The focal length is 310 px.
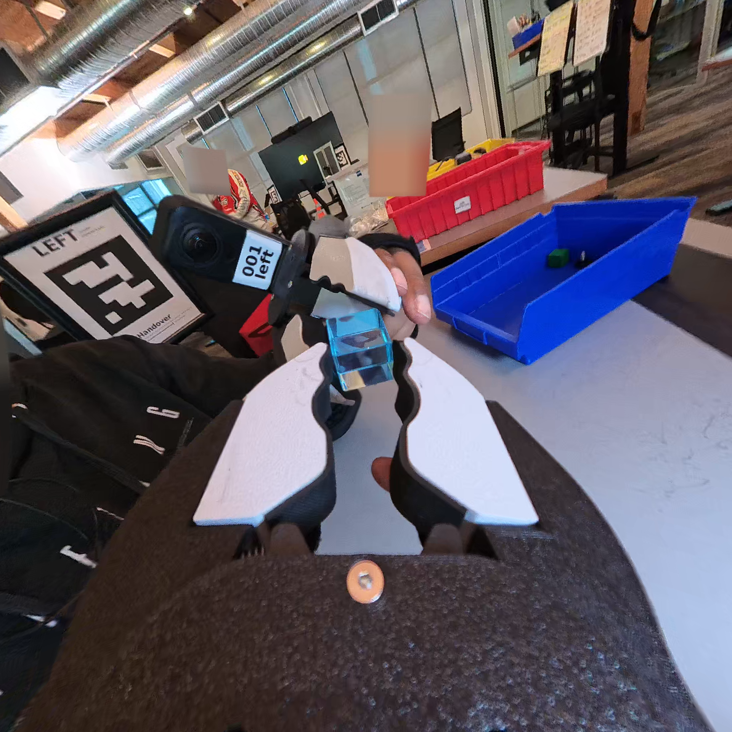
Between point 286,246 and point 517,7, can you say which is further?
point 517,7

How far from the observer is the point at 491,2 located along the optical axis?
14.158 feet

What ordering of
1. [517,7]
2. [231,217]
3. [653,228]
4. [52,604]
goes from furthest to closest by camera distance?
[517,7] → [653,228] → [52,604] → [231,217]

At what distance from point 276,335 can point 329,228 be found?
0.08m

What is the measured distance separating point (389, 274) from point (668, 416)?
0.34 meters

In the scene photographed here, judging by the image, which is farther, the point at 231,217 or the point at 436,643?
the point at 231,217

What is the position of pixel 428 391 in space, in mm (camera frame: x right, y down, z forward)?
(20, 8, 97)

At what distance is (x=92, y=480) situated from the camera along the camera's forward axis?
0.30 metres

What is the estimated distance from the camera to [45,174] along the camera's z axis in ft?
13.99

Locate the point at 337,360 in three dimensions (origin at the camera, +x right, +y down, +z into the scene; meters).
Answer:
(-0.012, -0.002, 0.128)

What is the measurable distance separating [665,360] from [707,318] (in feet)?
0.29

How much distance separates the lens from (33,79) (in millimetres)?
2639

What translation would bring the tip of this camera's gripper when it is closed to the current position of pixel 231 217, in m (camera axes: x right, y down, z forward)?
(-0.091, -0.093, 0.067)

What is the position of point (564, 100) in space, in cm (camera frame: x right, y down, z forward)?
(207.1, -276.8, 320.6)

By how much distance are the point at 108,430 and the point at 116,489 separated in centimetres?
6.8

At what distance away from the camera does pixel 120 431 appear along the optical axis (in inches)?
13.52

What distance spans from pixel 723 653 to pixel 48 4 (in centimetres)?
504.2

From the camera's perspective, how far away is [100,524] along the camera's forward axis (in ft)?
0.93

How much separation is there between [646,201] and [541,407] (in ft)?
1.14

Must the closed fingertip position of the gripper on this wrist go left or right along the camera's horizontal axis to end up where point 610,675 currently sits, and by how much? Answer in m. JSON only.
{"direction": "right", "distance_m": 0.033}

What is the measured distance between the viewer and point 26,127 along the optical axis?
317.9 centimetres

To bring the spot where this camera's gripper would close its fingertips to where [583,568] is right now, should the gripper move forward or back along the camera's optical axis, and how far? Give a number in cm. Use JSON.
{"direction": "back", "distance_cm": 8.9}

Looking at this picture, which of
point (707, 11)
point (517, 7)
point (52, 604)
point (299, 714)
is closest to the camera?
point (299, 714)

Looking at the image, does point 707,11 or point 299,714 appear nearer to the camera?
point 299,714

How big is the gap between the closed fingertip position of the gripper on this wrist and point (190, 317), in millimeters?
748

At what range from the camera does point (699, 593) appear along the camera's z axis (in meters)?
0.21

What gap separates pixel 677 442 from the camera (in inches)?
11.13
